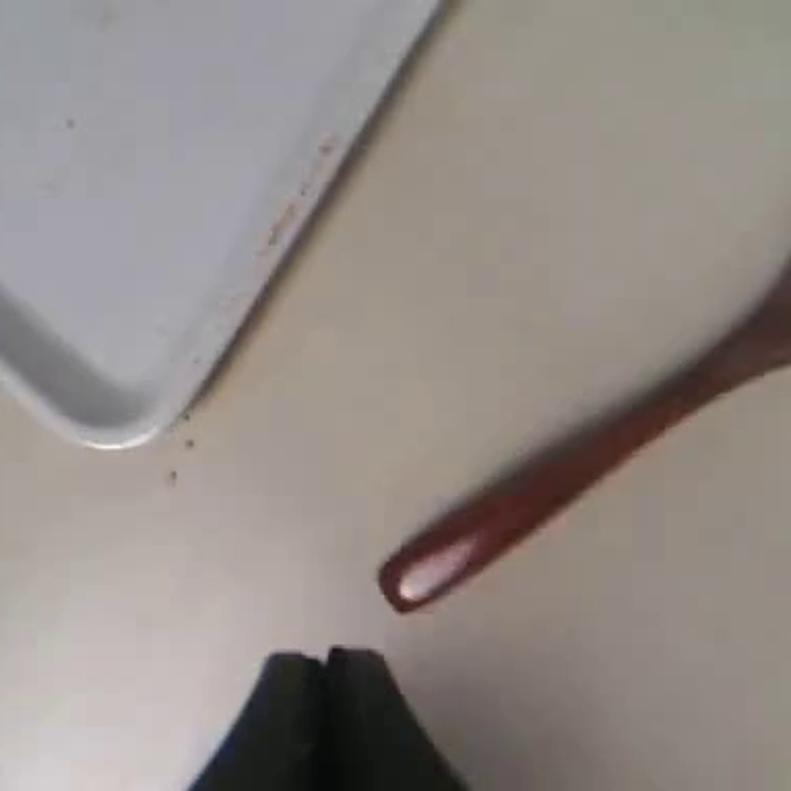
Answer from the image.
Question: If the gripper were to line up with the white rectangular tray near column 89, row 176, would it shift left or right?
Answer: left

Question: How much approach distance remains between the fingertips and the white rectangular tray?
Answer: 7.7 inches

